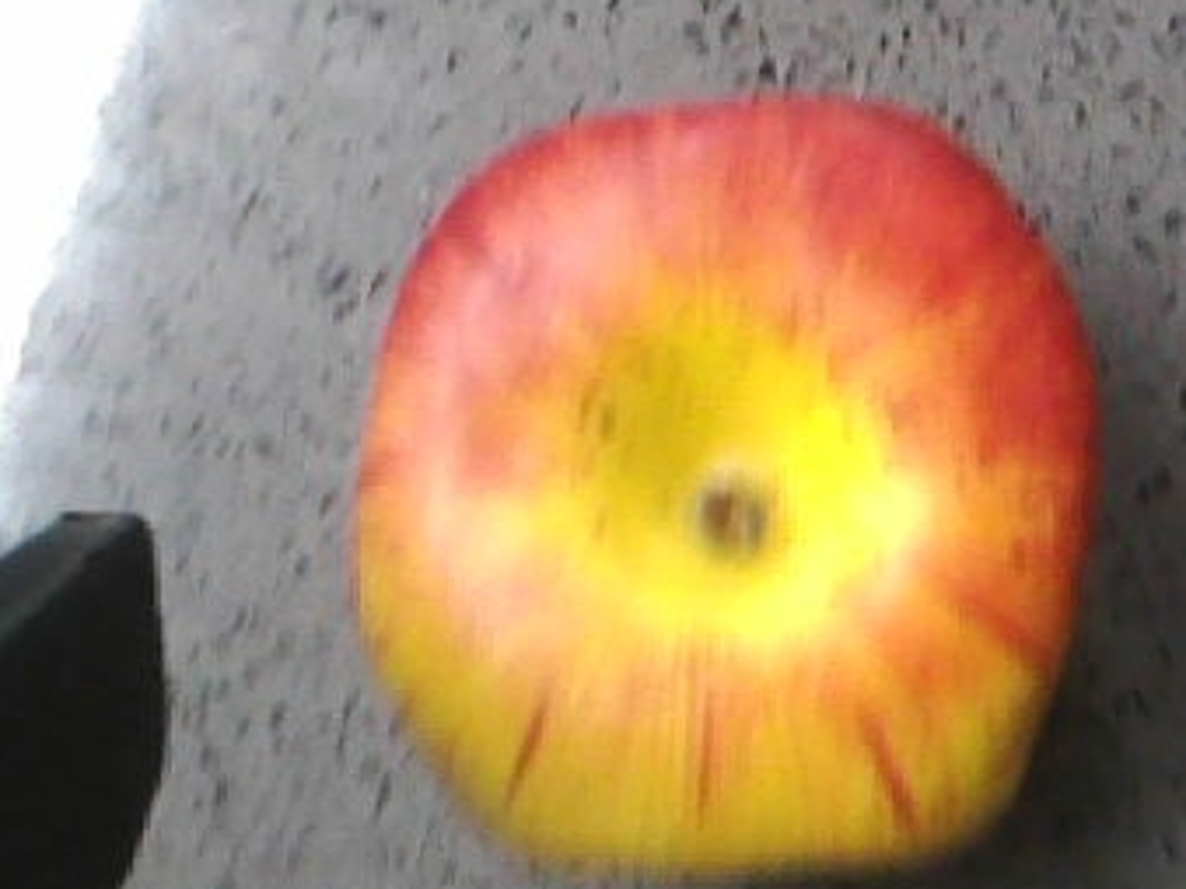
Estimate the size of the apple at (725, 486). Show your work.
Actual size: about 6.3 cm
Edge pixels: (710, 873), (742, 100)
Size in the image = sqrt((742 - 710)^2 + (873 - 100)^2) = 774 px
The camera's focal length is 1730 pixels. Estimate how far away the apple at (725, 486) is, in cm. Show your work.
Depth = focal length * actual size / size in the image = 1730 * 6.3 / 774 = 14.1 cm
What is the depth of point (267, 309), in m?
0.207
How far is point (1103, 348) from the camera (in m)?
0.207
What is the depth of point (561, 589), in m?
0.140
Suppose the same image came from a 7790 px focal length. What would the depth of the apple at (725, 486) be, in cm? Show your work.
Depth = focal length * actual size / size in the image = 7790 * 6.3 / 774 = 63.4 cm
